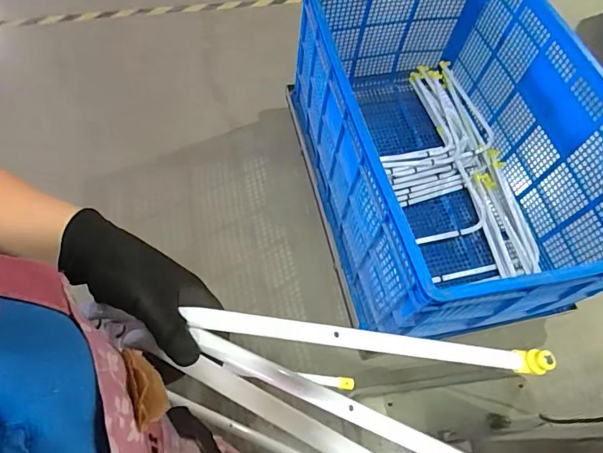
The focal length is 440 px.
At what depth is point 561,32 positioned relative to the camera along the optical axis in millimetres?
1238

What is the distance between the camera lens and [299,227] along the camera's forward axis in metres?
1.61

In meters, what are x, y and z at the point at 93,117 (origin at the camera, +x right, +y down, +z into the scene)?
(-1.015, -0.534, 2.051)

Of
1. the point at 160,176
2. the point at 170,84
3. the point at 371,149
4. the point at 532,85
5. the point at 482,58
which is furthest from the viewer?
the point at 170,84

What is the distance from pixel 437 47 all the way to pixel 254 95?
2.690ft

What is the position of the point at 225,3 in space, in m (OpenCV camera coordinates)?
(-0.349, -1.030, 1.925)

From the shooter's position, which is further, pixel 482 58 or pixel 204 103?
pixel 204 103

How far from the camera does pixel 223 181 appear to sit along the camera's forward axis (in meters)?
1.67

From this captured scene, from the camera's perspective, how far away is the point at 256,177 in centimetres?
164.7

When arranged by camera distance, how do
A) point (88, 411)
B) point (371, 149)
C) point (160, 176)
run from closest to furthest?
1. point (88, 411)
2. point (371, 149)
3. point (160, 176)

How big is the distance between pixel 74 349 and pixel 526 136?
4.973 feet

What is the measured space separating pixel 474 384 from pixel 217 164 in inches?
44.59

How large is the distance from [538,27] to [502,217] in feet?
2.00

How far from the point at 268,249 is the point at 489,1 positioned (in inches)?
42.94

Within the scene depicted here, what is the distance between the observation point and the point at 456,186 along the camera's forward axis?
1.56m

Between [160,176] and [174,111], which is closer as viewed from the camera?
[160,176]

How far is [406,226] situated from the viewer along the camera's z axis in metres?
0.92

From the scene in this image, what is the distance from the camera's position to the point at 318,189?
1452 mm

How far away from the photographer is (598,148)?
1.18 metres

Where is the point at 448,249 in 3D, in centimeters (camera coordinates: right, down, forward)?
(47.9, 7.0, 145.4)

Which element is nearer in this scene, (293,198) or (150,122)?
(293,198)

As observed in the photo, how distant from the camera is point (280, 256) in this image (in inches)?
60.00

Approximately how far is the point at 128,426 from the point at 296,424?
0.13m
